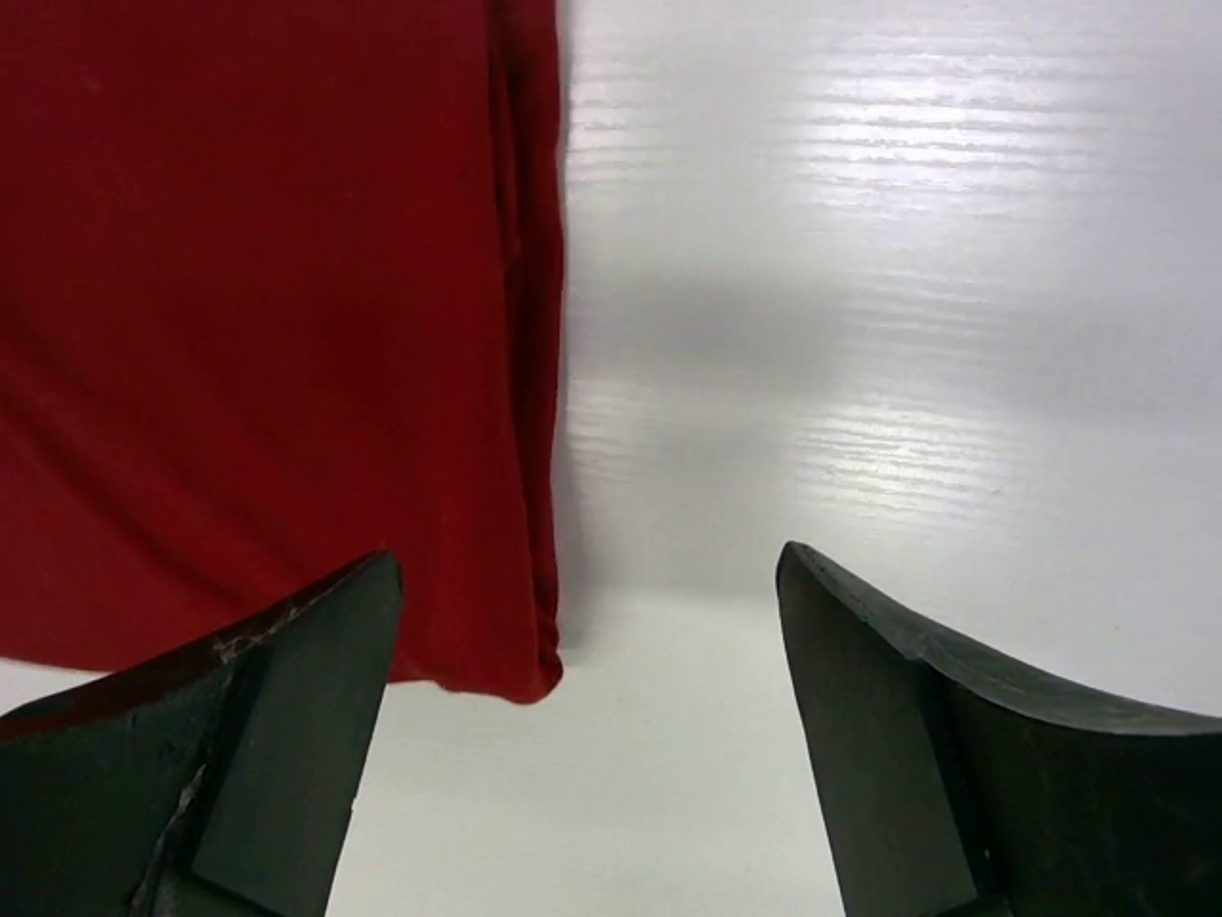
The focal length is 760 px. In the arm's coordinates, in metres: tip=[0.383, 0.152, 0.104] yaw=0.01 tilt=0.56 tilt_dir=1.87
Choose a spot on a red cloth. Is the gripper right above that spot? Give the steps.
Red cloth: pixel (281, 258)
Going straight down, the gripper lands at: (640, 448)
Offset right in the image ≈ -0.090 m
Offset up in the image ≈ 0.055 m
Image right, in the arm's axes = (cos(yaw), sin(yaw)) = (cos(0.01), sin(0.01)) = (1.000, 0.010)
Image up, in the arm's axes = (-sin(yaw), cos(yaw)) = (-0.010, 1.000)
Move = offset right · image right + offset up · image up = -0.090 · (1.000, 0.010) + 0.055 · (-0.010, 1.000) = (-0.091, 0.054) m
New position = tip + move = (0.383, 0.152) + (-0.091, 0.054) = (0.292, 0.206) m
Length of the move = √((-0.091)² + 0.054²) = 0.106 m
Lined up (within 0.02 m)? 0.106 ≥ 0.02, so no
